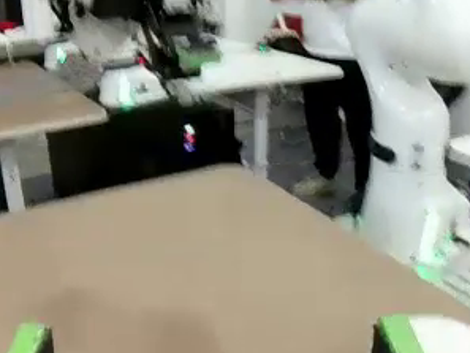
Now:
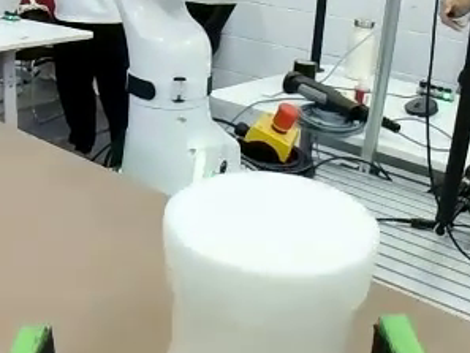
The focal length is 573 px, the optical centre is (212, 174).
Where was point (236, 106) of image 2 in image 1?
out of view
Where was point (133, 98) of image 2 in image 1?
[375, 160]
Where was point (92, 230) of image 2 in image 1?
[332, 288]
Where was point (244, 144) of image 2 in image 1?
out of view
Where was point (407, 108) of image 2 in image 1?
out of view
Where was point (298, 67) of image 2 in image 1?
out of view
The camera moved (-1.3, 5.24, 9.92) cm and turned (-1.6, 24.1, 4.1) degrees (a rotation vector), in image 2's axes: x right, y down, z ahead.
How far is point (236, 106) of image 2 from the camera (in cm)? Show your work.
In image 1: out of view, so can't triangulate
Depth by eye ~ 114.4 cm
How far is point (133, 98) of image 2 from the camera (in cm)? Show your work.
In image 1: (375, 160)
Lens distortion: too large to triangulate
Depth by eye ~ 74.5 cm
